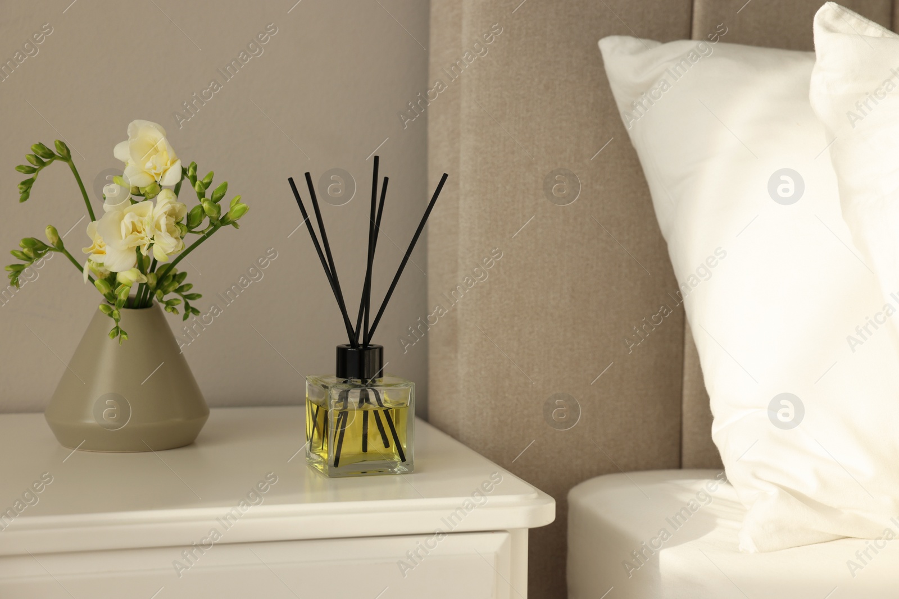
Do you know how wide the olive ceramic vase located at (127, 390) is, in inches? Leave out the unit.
3.8
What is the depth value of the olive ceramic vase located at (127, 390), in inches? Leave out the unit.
26.2
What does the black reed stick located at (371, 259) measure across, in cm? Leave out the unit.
0.3
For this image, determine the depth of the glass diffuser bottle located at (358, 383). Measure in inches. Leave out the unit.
25.1
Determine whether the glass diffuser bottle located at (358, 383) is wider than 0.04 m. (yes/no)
Yes.
